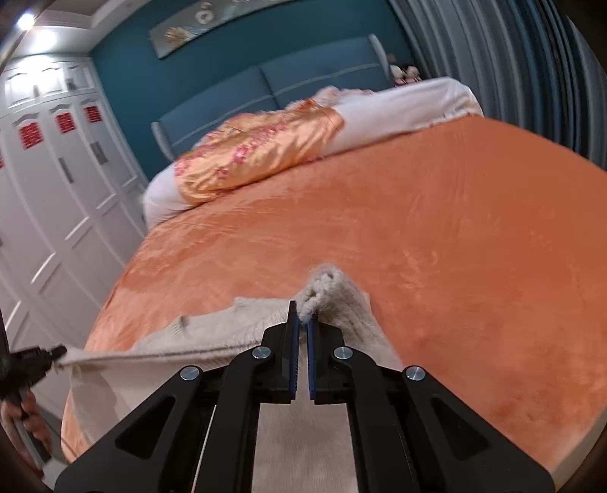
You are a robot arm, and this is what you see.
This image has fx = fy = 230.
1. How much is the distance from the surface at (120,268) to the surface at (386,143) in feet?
5.6 feet
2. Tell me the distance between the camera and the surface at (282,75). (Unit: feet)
4.4 feet
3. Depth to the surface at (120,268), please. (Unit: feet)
4.1 feet
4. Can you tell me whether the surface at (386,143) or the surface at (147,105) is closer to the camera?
the surface at (386,143)
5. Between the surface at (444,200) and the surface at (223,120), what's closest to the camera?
the surface at (444,200)
